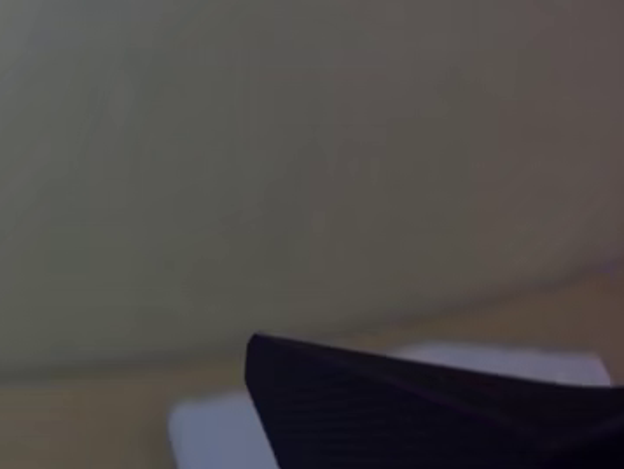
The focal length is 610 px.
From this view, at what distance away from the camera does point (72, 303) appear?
0.546 meters

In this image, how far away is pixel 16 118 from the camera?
0.502 meters

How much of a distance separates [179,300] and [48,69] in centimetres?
25.8

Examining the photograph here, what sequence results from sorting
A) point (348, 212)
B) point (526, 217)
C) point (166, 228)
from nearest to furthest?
point (166, 228) < point (348, 212) < point (526, 217)

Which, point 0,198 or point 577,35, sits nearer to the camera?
point 0,198

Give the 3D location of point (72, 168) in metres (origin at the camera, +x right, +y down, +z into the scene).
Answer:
(-0.221, -0.061, 0.529)

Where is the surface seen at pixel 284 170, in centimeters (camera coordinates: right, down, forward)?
(-2.8, -6.3, 60.7)

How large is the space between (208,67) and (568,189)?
501 mm

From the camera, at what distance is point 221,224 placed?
59.0 centimetres

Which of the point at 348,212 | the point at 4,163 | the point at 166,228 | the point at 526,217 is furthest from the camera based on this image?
the point at 526,217

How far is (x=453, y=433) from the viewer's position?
0.211 ft

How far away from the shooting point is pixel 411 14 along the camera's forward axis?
2.104 feet

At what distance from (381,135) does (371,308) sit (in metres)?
0.183

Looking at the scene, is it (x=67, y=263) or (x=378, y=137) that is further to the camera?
(x=378, y=137)

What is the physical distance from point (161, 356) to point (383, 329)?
23.5 centimetres

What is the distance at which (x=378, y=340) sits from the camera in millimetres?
614

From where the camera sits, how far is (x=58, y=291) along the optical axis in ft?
1.770

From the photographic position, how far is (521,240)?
73.5 cm

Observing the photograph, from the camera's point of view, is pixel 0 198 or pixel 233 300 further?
pixel 233 300

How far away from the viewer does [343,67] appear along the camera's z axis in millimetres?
617

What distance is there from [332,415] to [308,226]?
54.0 centimetres

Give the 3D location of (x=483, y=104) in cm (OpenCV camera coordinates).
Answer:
(21.2, -14.4, 69.0)

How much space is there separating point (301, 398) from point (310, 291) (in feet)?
1.781
